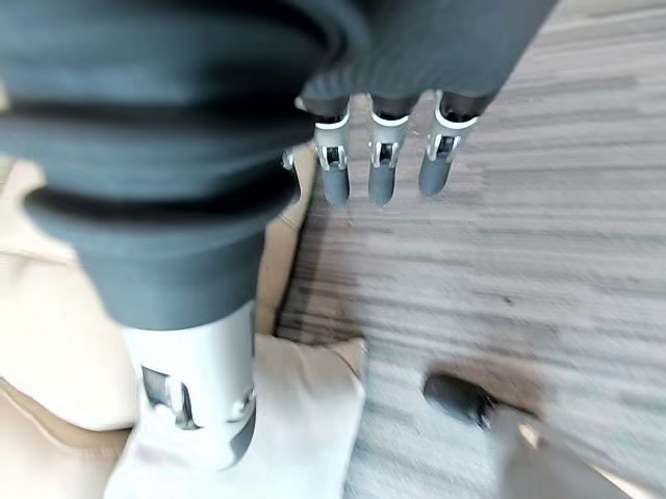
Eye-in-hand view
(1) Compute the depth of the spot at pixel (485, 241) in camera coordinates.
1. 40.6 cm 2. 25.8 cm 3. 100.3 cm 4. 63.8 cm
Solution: 4
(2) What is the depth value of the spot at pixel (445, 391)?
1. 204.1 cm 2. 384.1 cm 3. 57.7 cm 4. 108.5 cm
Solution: 3
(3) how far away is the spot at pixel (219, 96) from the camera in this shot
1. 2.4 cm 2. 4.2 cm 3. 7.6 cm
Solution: 2
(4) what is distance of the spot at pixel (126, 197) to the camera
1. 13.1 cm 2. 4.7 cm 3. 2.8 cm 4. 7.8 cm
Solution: 2
